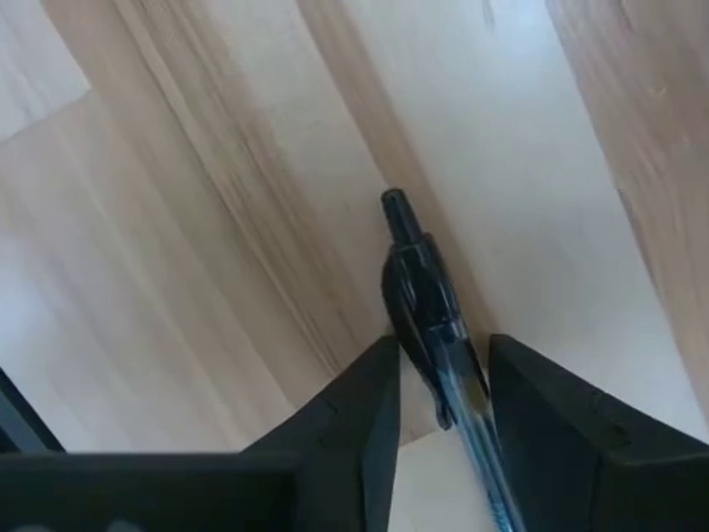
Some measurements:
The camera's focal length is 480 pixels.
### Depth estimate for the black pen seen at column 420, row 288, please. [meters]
About 0.093 m.

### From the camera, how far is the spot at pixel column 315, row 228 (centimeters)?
About 10.2 cm.

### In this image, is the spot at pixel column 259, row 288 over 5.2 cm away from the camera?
yep

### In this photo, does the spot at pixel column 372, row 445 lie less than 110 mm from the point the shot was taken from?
yep

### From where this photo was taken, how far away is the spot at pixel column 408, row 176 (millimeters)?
It's about 99 mm away.

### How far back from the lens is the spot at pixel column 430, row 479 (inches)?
Close to 4.4 in.

